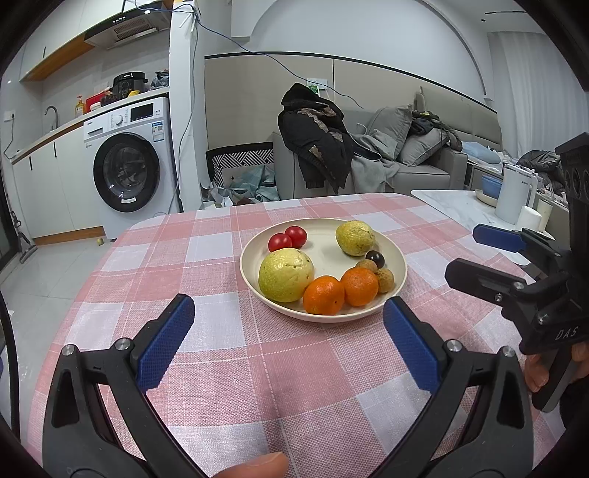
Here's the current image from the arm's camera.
[INFO] the checked tablecloth near 258,368/pixel 105,178 farther from lens: pixel 105,178
[INFO] pixel 171,128 distance to camera (metres): 1.19
[INFO] distance from camera to pixel 349,147 (metres): 1.29
[INFO] pixel 226,405 distance to camera (metres): 0.14
[INFO] distance camera to pixel 362,377 (metres): 0.17
[INFO] closest between pixel 243,313 and pixel 417,232: pixel 243,313
